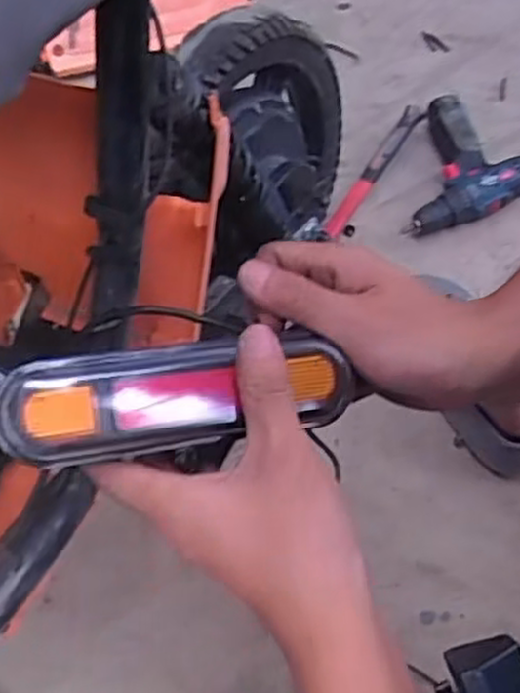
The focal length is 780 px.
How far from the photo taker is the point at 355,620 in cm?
29.1

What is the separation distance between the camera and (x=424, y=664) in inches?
29.69

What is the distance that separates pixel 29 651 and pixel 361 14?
3.578 feet

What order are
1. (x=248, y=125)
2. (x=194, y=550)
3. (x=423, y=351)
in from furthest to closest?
(x=248, y=125) → (x=423, y=351) → (x=194, y=550)

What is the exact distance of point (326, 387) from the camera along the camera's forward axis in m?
0.35

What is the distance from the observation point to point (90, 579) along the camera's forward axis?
33.27 inches

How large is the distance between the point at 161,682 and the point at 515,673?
578mm

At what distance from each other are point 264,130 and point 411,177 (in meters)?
0.36

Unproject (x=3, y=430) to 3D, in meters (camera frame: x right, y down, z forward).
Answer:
(-0.106, 0.035, 0.328)

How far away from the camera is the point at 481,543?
0.82 meters

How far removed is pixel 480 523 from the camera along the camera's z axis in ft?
2.71

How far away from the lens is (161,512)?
31.6 centimetres

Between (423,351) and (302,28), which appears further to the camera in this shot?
(302,28)

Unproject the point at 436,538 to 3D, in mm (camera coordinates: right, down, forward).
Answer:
(189, 205, 825)

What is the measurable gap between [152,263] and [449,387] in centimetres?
30.2

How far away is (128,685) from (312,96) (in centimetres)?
66.4

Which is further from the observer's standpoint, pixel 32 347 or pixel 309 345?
pixel 32 347

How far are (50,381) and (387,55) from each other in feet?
3.64

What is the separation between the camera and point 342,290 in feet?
1.20

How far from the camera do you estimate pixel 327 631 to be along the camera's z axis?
289 millimetres

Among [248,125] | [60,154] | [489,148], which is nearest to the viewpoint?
[60,154]

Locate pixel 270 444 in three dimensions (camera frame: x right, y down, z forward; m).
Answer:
(0.004, 0.040, 0.315)

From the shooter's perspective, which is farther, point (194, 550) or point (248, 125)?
point (248, 125)
